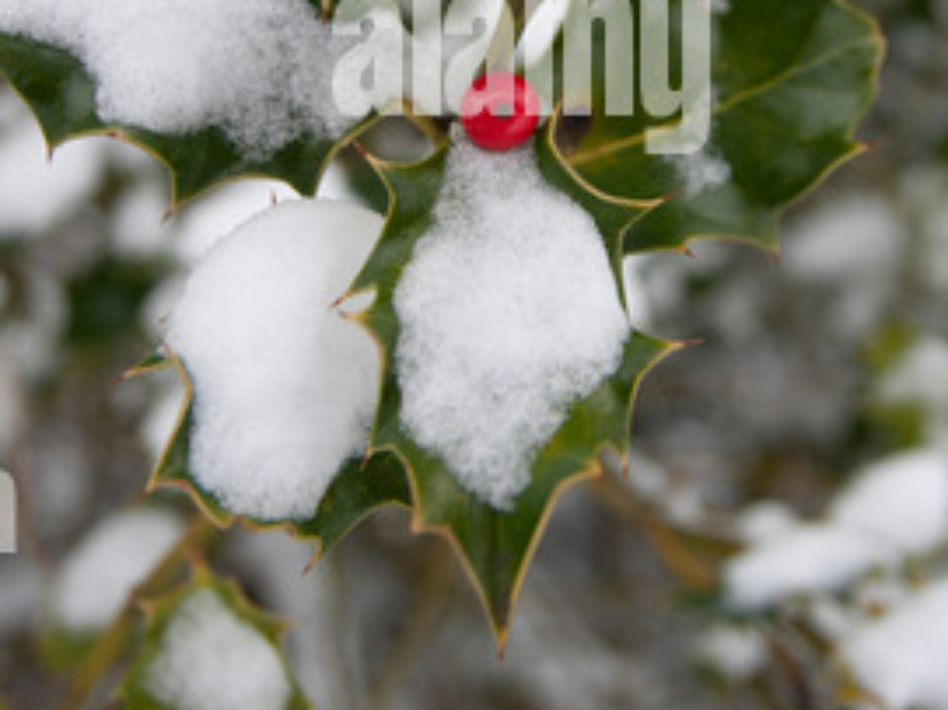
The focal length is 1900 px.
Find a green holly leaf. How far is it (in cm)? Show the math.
Location: (571, 438)
Edges: (446, 152), (501, 641)
Size in pixels = √((501 − 446)² + (641 − 152)²) = 492 px
Actual size ≈ 5.3 cm
Distance = focal length × actual size ÷ size in pixels = 1900 × 5.3 ÷ 492 = 20.5 cm
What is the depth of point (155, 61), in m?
0.226
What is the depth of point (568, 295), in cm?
20.9
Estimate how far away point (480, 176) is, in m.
0.219
